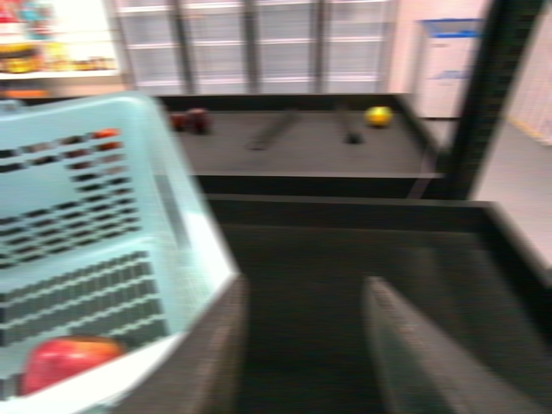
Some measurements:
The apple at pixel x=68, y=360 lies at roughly 11.3 inches from the camera.
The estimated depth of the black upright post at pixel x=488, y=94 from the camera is 25.6 inches.
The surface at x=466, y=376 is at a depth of 2.5 inches.
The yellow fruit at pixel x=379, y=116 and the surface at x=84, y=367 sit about 49.6 inches from each other.
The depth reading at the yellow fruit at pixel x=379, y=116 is 51.3 inches.
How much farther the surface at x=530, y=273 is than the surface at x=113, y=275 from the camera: 7.1 inches.
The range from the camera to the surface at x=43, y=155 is 13.4 inches.
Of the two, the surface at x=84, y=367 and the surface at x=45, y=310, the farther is the surface at x=45, y=310.
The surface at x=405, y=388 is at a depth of 2.9 inches.
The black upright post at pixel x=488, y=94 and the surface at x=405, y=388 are 29.0 inches apart.
